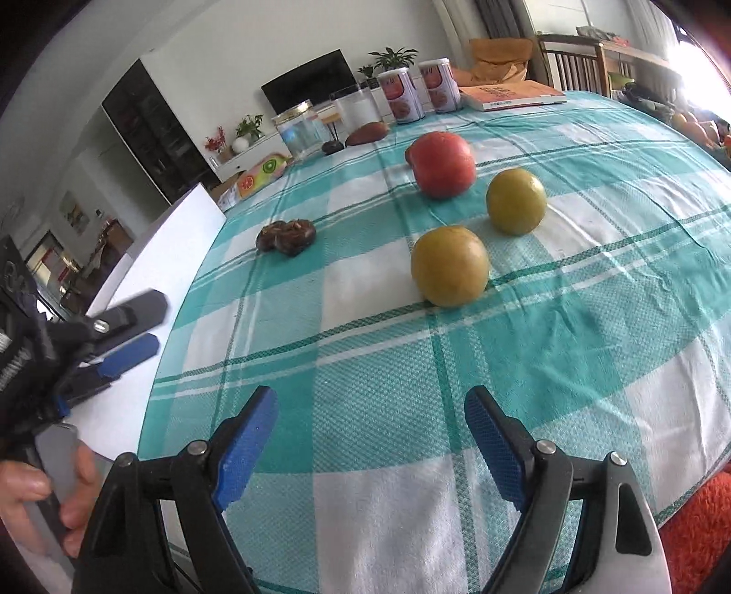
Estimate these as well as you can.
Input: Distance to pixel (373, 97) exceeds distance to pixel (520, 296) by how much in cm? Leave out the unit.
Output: 29.9
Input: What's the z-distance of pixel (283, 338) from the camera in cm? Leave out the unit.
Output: 21.7
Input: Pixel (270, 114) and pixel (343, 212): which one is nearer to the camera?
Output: pixel (343, 212)
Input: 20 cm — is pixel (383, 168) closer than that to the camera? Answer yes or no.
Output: no
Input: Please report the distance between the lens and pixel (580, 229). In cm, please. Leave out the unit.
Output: 16.9
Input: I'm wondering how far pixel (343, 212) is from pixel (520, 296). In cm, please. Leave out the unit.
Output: 22.2
